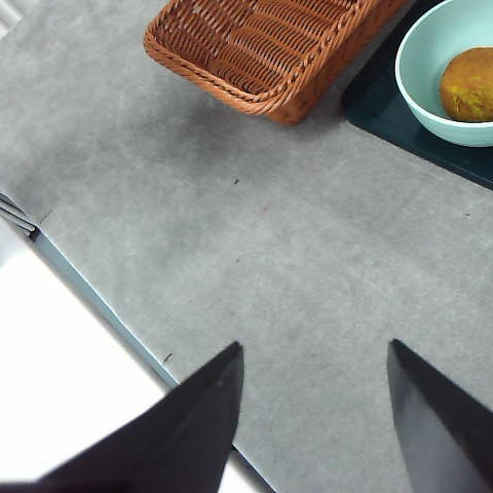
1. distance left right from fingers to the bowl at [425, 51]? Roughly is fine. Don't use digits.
eight centimetres to the right
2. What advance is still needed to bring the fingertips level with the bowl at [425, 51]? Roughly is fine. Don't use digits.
twenty-seven centimetres
